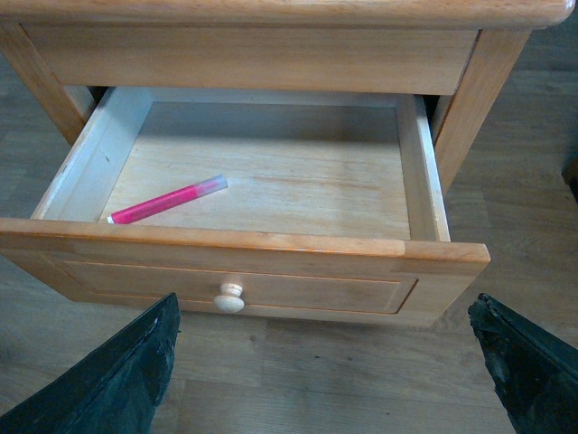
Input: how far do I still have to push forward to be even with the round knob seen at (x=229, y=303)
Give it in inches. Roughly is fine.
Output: 5
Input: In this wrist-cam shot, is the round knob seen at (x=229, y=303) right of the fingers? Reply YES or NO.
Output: NO
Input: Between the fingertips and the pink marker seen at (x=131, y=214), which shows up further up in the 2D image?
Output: the pink marker seen at (x=131, y=214)
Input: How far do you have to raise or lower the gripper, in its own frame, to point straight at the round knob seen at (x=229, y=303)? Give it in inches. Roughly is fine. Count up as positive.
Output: -5
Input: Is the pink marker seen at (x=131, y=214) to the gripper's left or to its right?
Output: left
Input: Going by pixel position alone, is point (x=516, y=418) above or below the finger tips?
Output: below
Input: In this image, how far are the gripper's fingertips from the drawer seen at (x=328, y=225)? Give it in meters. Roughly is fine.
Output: 0.28
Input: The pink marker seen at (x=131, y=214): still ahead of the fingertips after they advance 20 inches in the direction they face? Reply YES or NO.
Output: NO
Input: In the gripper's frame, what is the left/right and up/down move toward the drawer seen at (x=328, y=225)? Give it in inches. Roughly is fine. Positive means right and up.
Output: 1, -5
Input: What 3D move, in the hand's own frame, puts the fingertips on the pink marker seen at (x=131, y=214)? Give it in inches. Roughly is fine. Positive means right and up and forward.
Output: -7, -5, 10
